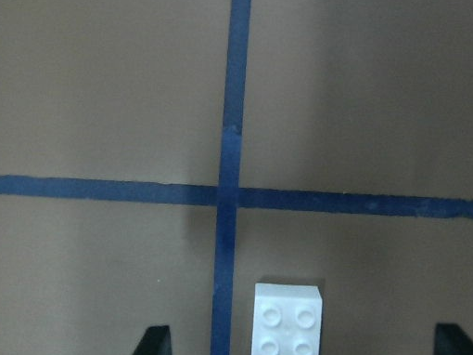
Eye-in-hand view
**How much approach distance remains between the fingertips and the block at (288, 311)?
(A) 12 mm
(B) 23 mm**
(B)

